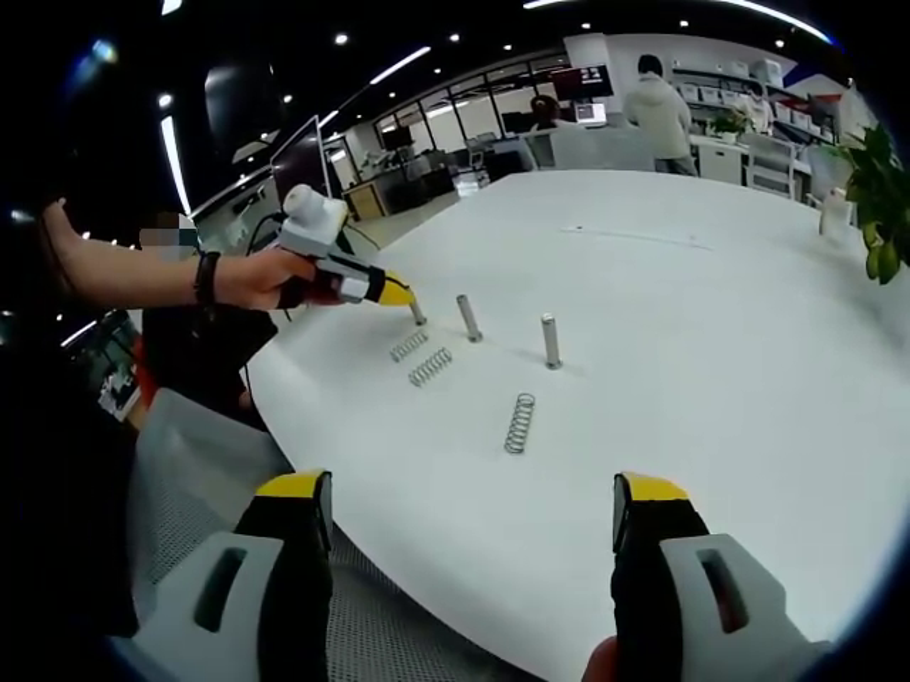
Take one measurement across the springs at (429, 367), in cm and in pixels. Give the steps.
Actual span ≈ 5.6 cm
Edges: (411, 382), (449, 352)
Span in the image = √((449 - 411)² + (382 - 352)²) = 48 px
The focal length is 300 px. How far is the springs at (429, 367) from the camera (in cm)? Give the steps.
Depth = focal length · actual span / span in the image = 300 · 5.6 / 48 = 35.0 cm
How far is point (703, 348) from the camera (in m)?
0.238
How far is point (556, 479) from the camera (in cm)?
20.3
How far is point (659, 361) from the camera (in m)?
0.249
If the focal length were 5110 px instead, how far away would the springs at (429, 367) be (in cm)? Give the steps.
Depth = focal length · actual span / span in the image = 5110 · 5.6 / 48 = 596.2 cm
